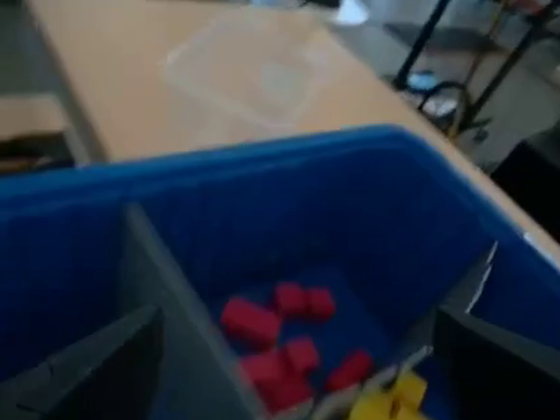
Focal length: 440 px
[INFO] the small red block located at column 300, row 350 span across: 3.4 centimetres
